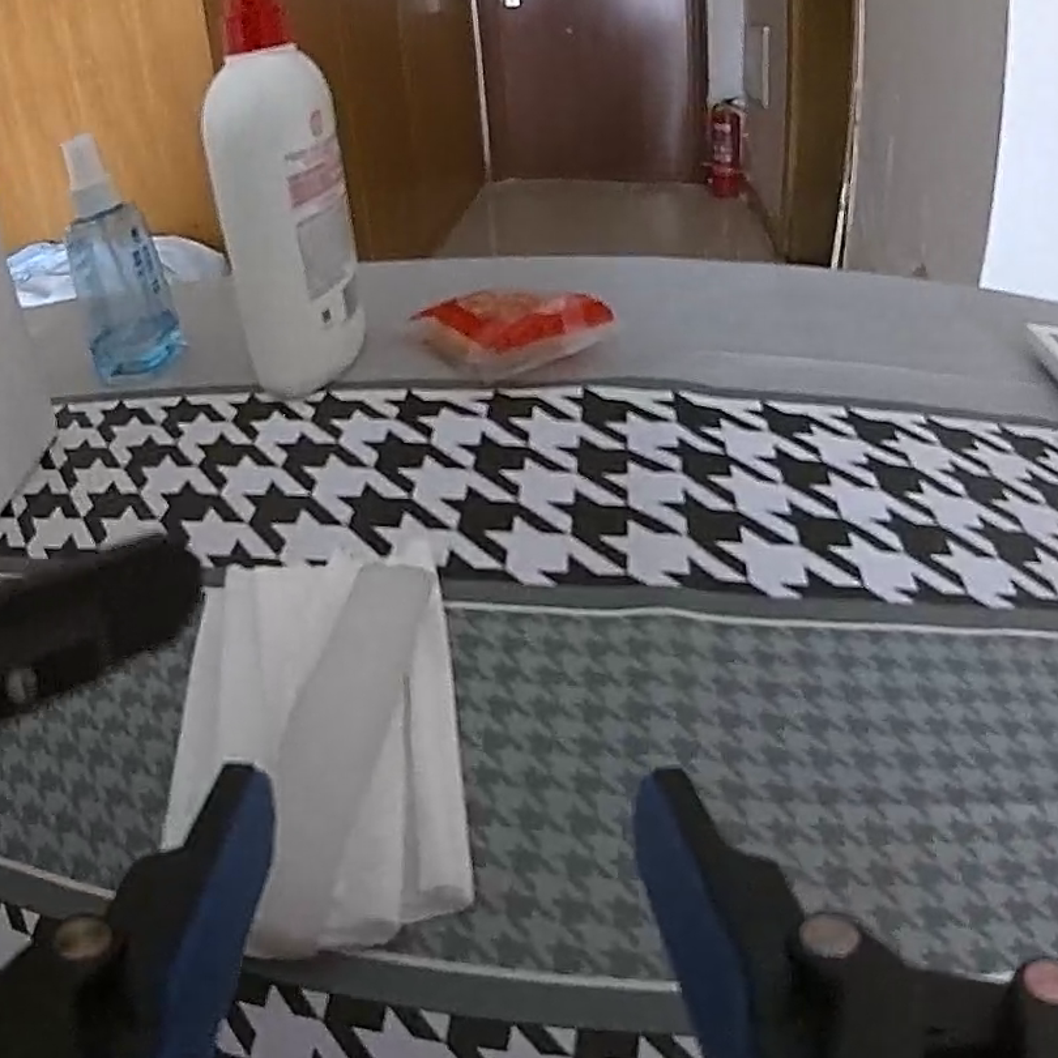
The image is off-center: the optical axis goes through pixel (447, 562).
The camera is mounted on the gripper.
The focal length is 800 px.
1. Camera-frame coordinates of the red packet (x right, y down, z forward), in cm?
2.4, -10.0, 31.3
